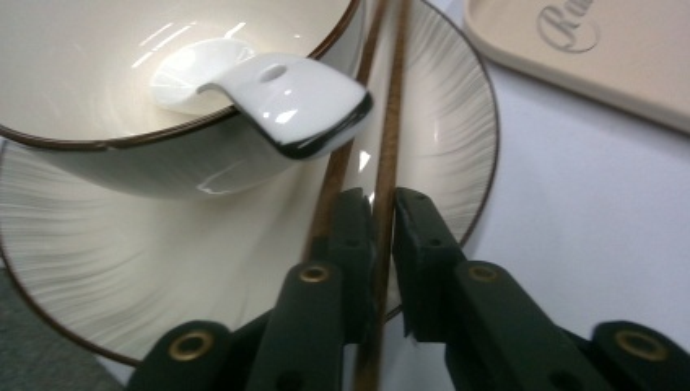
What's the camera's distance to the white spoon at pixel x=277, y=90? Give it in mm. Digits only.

61

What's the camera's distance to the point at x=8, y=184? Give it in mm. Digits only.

124

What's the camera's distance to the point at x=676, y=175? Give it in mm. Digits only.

144

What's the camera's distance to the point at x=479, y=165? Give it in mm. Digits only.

120

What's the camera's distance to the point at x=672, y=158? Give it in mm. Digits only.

148

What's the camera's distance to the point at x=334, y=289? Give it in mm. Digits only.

64

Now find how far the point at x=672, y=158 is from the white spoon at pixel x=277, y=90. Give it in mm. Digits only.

174

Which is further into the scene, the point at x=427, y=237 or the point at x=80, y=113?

point at x=80, y=113

